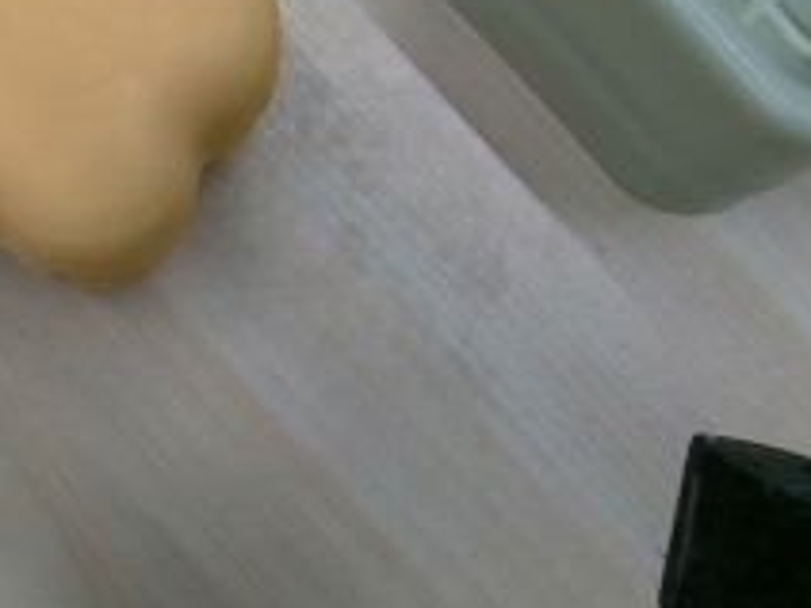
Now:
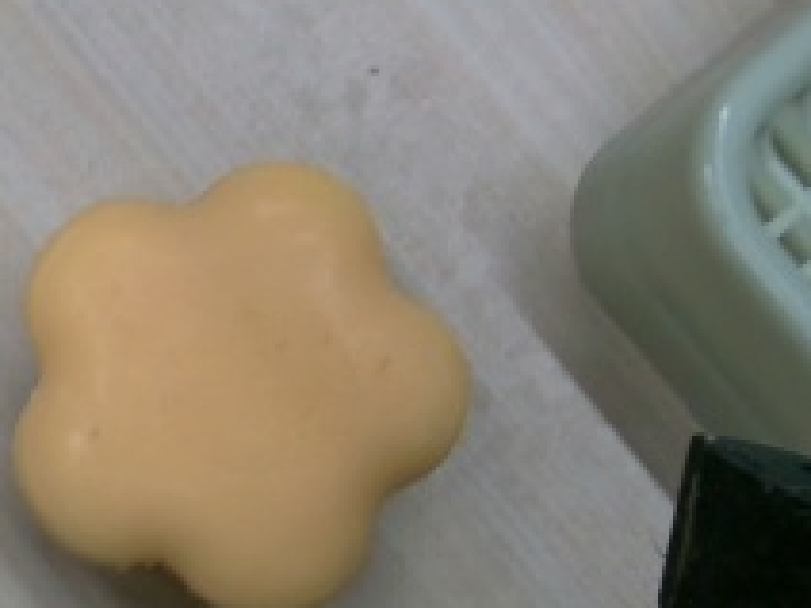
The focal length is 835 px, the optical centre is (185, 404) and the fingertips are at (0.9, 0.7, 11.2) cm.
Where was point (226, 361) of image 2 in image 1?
out of view
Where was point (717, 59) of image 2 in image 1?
out of view
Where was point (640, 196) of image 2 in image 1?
out of view
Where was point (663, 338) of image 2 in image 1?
[494, 3]
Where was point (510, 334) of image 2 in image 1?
[345, 22]
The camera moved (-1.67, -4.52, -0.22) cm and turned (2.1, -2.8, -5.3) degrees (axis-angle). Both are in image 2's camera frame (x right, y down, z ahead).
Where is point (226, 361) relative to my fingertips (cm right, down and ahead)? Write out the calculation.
Match in image 1: out of view, so can't triangulate
Depth ≈ 11.0 cm
Right of the camera = (x - centre x) * depth / focal length = (226 - 185) * 11.0 / 835 = 0.5 cm
Down from the camera = (y - centre y) * depth / focal length = (361 - 404) * 11.0 / 835 = -0.6 cm
Offset = (right, down, depth) - fingertips = (0.5, -0.6, 11.0) - (0.9, 0.7, 11.2) = (-0.4, -1.3, -0.2) cm
Between the fingers? maybe
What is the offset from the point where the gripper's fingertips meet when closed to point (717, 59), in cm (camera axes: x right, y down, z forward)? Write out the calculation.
Match in image 1: out of view, so can't triangulate
Depth ≈ 13.8 cm
Right of the camera = (x - centre x) * depth / focal length = (717 - 185) * 13.8 / 835 = 8.8 cm
Down from the camera = (y - centre y) * depth / focal length = (59 - 404) * 13.8 / 835 = -5.7 cm
Offset = (right, down, depth) - fingertips = (8.8, -5.7, 13.8) - (0.9, 0.7, 11.2) = (7.9, -6.4, 2.6) cm
Between the fingers? no
